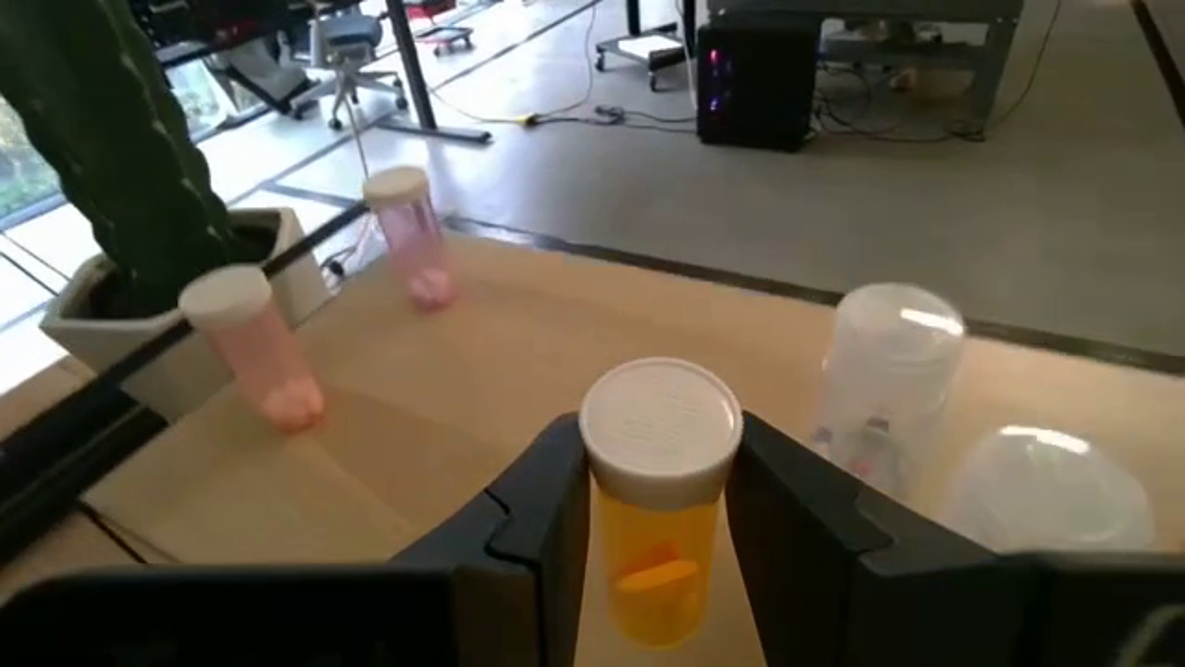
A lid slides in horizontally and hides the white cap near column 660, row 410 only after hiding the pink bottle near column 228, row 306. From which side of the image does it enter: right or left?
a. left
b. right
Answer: a
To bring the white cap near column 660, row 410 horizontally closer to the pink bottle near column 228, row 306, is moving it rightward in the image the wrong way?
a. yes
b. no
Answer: a
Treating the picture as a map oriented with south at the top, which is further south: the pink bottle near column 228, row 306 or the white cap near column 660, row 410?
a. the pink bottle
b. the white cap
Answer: a
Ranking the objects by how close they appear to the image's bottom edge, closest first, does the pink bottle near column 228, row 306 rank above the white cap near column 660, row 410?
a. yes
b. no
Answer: b
